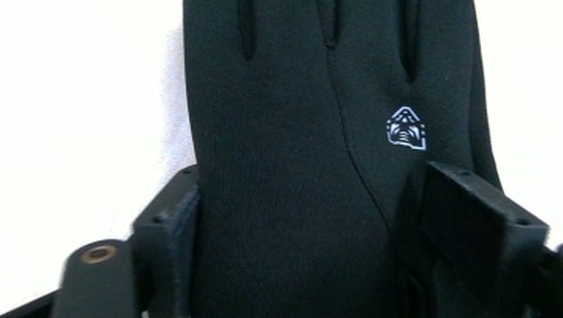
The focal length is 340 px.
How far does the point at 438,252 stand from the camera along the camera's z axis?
0.288 feet

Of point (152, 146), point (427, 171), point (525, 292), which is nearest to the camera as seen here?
point (525, 292)

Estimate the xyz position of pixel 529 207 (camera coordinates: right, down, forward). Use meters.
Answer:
(0.090, 0.018, 0.119)

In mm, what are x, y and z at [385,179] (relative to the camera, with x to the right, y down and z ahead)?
(29, 6, 93)

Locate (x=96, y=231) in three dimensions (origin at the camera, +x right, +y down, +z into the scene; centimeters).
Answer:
(-5.7, 2.3, 10.5)

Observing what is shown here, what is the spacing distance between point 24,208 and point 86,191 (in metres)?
0.018

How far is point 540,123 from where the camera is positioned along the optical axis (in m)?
0.131

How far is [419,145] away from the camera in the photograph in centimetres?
9.7

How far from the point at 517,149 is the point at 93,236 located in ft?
0.502

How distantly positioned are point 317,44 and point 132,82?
0.069 meters

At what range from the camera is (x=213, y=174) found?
0.290 ft

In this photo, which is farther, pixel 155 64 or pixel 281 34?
pixel 155 64

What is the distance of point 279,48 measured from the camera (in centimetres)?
9.6

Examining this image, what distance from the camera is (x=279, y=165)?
0.296 feet

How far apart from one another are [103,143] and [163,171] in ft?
0.075

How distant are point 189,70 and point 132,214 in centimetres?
4.9

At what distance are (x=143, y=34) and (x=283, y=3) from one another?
0.205 ft

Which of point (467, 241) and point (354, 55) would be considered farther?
point (354, 55)

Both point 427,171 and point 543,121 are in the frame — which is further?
point 543,121

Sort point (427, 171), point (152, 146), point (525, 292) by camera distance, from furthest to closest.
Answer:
point (152, 146)
point (427, 171)
point (525, 292)

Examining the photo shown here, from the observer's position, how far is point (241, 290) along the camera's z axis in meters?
0.079

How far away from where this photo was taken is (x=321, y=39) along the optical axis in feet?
0.323

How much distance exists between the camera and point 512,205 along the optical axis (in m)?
0.071
